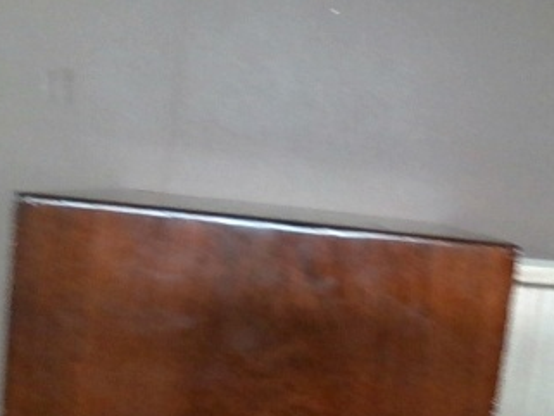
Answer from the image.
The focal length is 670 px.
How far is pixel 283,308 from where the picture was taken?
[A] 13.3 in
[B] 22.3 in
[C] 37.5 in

[A]

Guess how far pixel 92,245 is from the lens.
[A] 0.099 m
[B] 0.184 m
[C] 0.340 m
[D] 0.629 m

[C]

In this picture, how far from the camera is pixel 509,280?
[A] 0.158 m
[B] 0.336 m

[B]

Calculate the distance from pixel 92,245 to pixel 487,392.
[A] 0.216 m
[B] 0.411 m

[A]

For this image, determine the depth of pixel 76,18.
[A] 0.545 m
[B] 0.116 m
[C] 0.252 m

[A]

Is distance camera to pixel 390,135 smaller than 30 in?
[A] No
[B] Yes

[B]

